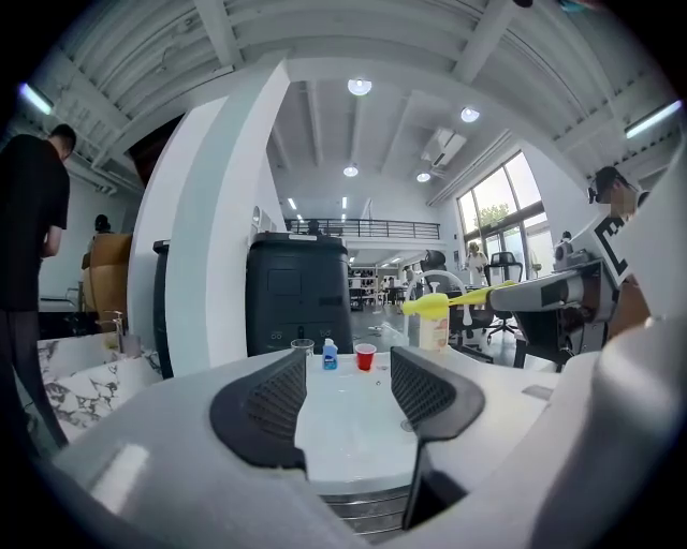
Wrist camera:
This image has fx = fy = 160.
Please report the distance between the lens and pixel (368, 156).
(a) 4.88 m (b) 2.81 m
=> a
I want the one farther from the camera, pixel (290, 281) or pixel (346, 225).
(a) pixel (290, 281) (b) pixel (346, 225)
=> b
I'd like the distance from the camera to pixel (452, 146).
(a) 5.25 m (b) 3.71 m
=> b
